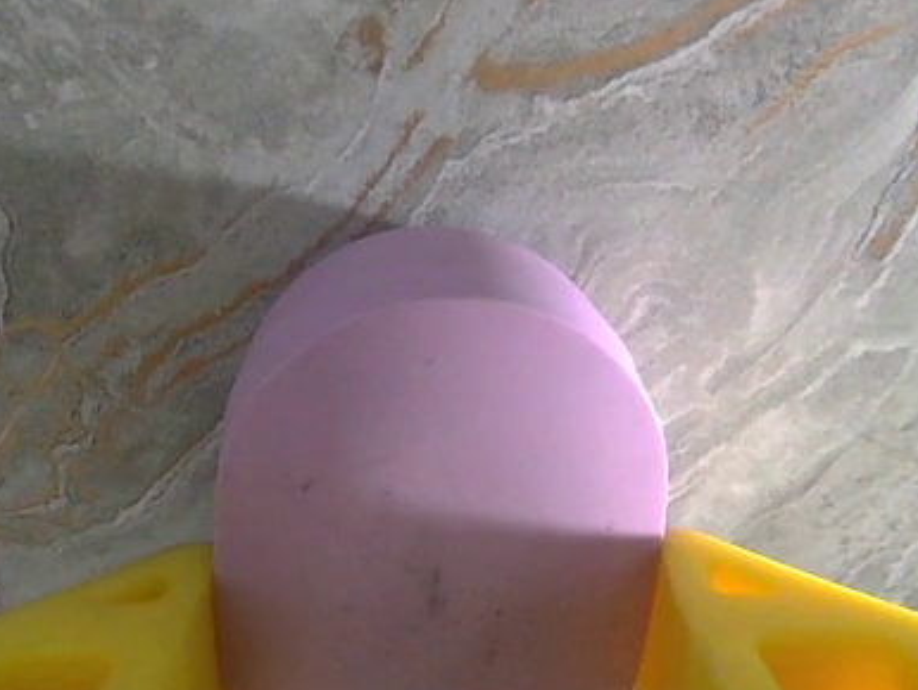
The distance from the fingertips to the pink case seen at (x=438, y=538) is 1.7 centimeters.
